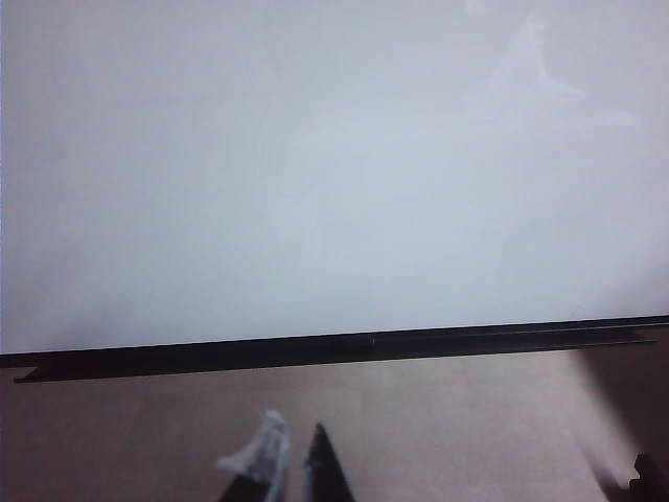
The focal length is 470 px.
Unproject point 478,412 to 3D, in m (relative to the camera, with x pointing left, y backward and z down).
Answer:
(-0.367, -1.296, 0.436)

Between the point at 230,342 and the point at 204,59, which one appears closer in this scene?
the point at 204,59

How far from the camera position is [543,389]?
1358 millimetres

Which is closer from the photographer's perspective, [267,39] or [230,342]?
[267,39]

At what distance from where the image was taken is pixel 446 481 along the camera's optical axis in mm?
1116

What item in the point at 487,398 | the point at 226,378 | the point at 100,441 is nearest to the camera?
the point at 100,441

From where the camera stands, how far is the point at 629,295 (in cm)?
47.4

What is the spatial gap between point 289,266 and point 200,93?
16.6 centimetres

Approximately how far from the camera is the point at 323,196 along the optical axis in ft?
1.346

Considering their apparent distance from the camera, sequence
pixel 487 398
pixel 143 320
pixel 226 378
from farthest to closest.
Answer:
pixel 487 398 → pixel 226 378 → pixel 143 320

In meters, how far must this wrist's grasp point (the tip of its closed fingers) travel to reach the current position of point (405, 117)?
0.325

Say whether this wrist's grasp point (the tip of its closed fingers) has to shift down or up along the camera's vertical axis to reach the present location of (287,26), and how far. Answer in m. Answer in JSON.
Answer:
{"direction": "up", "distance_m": 0.202}

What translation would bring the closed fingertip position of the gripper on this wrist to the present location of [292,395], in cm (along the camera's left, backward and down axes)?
(13.9, -128.0, 37.8)

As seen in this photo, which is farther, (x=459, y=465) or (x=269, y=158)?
(x=459, y=465)

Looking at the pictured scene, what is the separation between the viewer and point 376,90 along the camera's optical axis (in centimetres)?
36.9

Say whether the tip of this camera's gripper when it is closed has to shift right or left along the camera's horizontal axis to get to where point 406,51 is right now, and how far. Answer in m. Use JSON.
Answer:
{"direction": "right", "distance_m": 0.056}

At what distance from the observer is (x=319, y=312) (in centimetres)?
46.9

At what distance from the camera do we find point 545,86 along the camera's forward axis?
37.3 centimetres

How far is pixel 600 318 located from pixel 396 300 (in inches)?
8.32

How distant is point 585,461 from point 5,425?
1230mm

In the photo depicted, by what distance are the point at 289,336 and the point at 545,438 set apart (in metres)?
1.001

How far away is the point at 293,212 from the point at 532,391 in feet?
3.876

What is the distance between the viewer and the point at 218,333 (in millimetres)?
478

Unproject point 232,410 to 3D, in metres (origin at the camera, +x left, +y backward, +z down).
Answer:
(0.237, -1.019, 0.339)

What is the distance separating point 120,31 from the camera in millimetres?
346

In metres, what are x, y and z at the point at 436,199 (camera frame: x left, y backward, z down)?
(-0.081, -0.414, -0.046)

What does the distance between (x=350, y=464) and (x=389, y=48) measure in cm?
105.2
